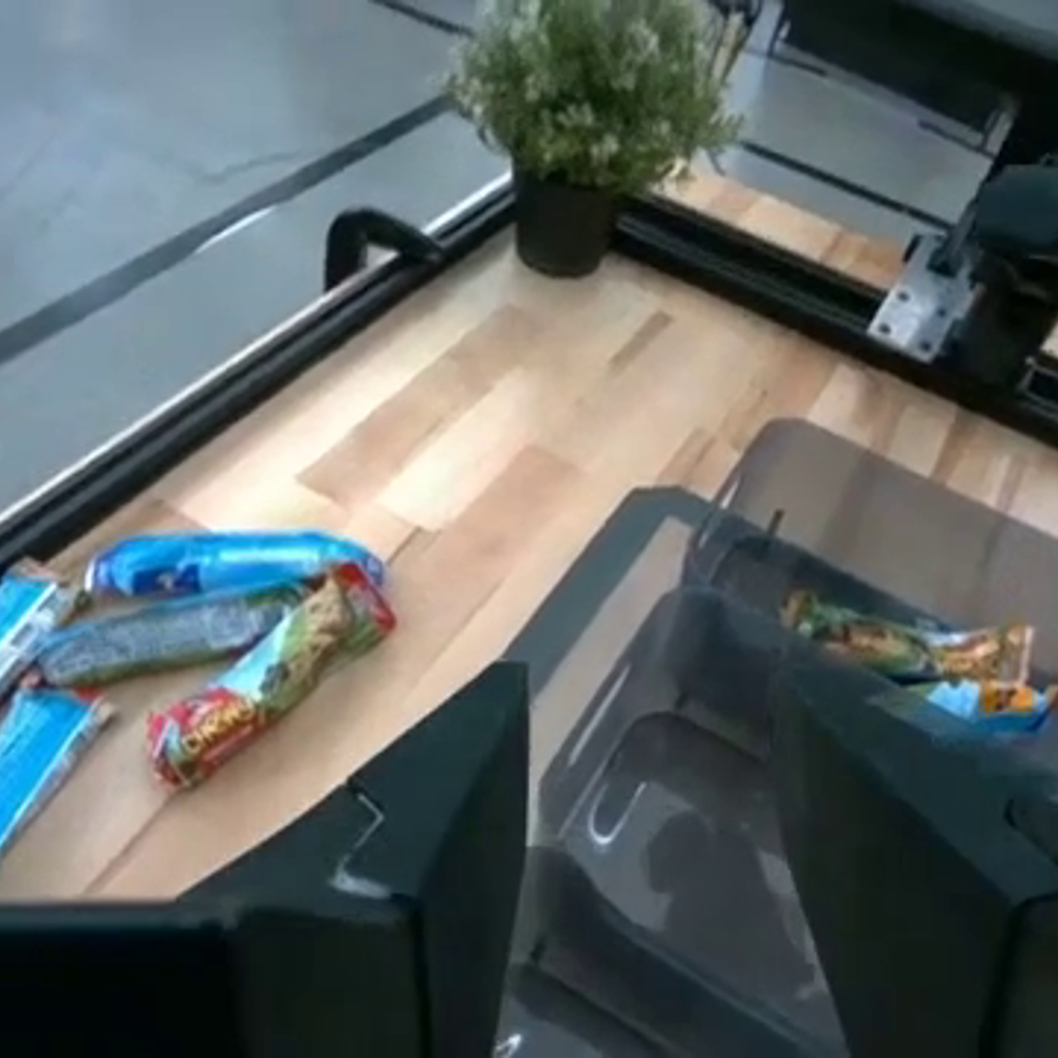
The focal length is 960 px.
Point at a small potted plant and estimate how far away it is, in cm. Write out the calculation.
Position in the image: (586, 77)
Edges: (507, 152), (718, 62)
Apparent span = sqrt((718 - 507)^2 + (152 - 62)^2) = 229 px
True span ≈ 13.9 cm
Distance from the camera = focal length * true span / apparent span = 960 * 13.9 / 229 = 58.3 cm
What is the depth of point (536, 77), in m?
0.548
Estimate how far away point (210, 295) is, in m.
1.955
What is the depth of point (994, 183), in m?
0.315
